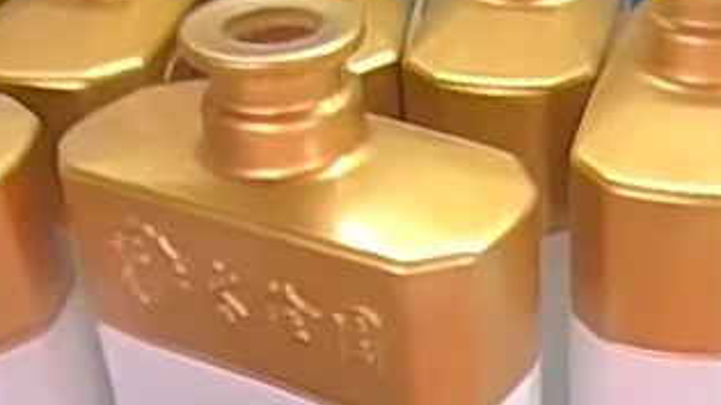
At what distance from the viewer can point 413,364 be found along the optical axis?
275 millimetres

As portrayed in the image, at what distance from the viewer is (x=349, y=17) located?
284 mm

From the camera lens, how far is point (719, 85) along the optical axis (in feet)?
1.023

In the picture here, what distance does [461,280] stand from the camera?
0.268 metres

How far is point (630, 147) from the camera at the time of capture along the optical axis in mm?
297

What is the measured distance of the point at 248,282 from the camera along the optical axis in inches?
11.33

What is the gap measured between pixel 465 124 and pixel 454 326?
9.3 cm

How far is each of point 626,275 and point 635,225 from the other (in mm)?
14

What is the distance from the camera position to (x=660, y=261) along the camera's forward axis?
0.960 ft

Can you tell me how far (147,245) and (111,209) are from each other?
0.012 m

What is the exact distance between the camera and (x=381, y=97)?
13.72 inches

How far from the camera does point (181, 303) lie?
0.303 m

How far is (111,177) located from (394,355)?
76mm

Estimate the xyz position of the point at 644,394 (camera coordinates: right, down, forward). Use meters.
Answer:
(0.068, 0.046, 0.310)

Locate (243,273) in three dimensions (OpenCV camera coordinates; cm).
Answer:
(-2.5, 1.5, 28.8)

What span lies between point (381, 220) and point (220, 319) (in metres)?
0.043

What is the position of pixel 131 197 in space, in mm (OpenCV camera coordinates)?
(-50, -1, 300)

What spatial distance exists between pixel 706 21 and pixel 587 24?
63mm
